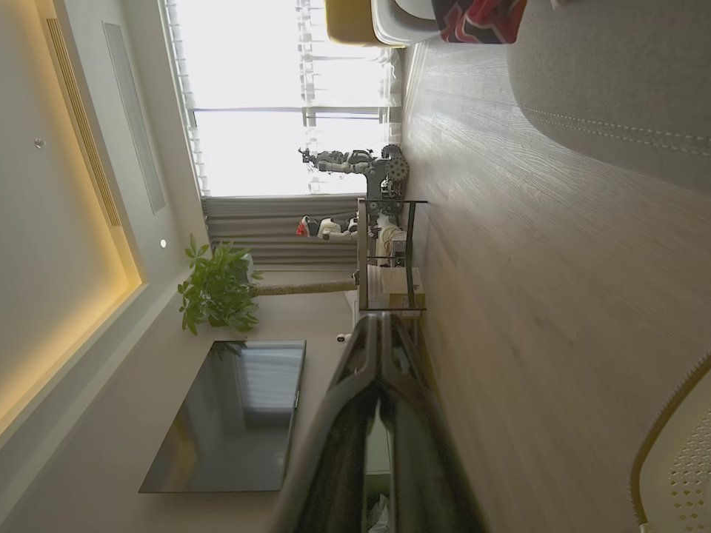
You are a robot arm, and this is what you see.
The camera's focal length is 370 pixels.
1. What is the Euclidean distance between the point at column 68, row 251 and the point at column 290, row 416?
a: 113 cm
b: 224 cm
b
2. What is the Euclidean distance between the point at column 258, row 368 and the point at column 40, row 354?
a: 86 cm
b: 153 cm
b
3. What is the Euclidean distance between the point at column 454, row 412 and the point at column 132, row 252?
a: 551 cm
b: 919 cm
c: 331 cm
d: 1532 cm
c
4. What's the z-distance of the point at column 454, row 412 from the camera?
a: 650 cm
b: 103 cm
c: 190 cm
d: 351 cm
c
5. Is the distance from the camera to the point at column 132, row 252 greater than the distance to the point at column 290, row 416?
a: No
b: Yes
b
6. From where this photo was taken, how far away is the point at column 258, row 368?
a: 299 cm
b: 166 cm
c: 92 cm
a
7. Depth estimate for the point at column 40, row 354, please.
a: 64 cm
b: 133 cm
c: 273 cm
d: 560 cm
c
